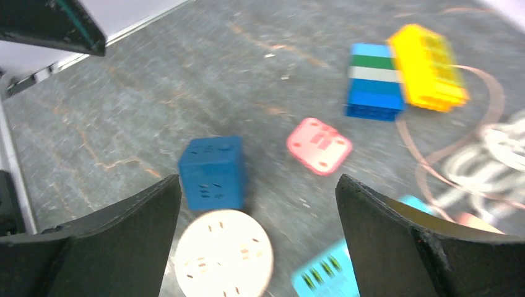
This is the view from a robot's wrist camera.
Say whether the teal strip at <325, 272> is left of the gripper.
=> No.
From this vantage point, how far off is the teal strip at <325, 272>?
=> Around 25.8 centimeters.
